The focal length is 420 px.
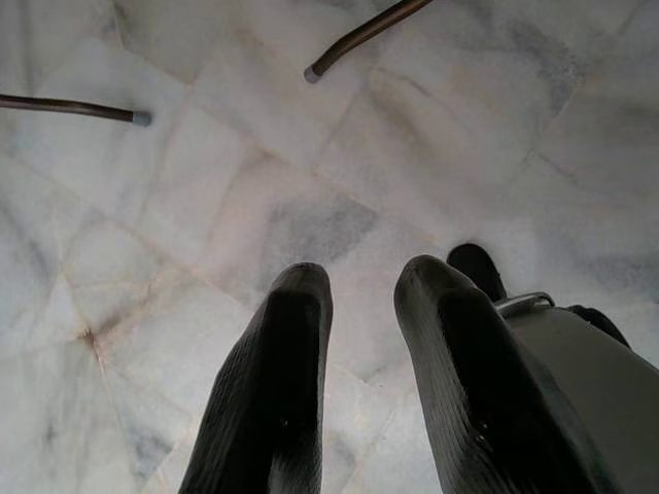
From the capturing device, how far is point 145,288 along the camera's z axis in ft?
2.56

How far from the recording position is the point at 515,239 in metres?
0.63

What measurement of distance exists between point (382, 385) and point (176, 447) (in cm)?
40.8

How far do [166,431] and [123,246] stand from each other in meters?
0.36

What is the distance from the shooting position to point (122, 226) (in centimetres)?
79.4

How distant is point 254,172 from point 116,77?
37.9cm

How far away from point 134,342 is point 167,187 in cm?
29.9

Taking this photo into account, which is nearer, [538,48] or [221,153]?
[538,48]

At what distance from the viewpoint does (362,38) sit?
57.8 cm

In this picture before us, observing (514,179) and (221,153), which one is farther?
(221,153)

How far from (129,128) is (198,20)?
244 mm

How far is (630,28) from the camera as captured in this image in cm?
59.7

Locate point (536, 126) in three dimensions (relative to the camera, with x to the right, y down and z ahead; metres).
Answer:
(0.302, -0.187, 0.623)

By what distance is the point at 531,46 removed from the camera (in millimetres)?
625

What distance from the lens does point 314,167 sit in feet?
2.30

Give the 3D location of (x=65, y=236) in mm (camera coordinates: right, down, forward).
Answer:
(-542, -29, 830)

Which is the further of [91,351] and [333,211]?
[91,351]

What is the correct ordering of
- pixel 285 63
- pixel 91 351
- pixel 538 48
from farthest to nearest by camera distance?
pixel 91 351, pixel 285 63, pixel 538 48

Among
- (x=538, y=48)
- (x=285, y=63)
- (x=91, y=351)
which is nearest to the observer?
(x=538, y=48)

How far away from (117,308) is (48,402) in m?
0.26

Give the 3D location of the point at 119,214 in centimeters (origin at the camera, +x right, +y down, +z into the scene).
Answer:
(-41.5, -6.9, 79.7)

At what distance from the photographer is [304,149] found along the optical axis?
705 mm

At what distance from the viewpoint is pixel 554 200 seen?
620mm
